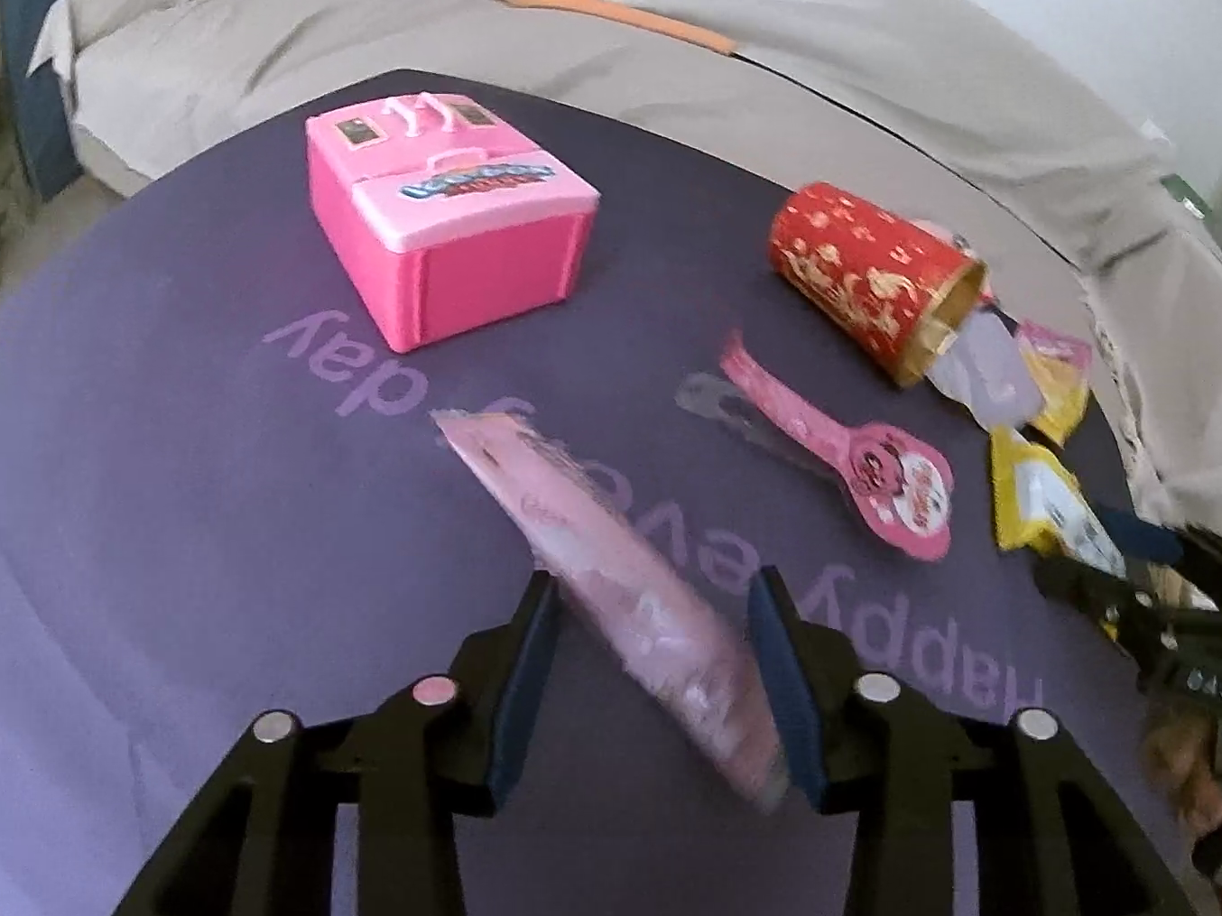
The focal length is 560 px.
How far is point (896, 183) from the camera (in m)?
0.505
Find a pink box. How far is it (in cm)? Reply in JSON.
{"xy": [453, 225], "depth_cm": 13.7}
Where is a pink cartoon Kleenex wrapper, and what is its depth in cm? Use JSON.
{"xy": [679, 649], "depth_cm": 12.3}
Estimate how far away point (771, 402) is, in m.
0.165
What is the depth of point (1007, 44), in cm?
53.4
